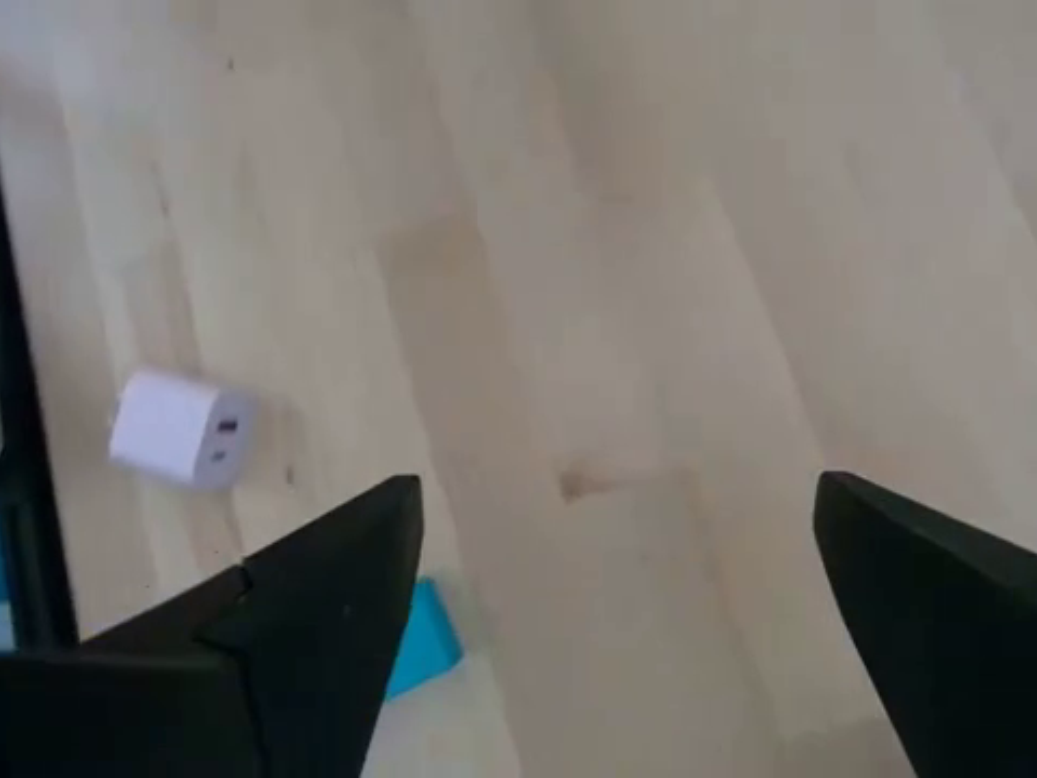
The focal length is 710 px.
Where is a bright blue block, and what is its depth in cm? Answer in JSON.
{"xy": [431, 651], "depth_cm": 25.9}
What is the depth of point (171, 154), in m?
0.33
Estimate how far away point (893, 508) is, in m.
0.09
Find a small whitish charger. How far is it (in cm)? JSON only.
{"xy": [182, 428], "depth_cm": 28.1}
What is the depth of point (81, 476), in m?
0.32
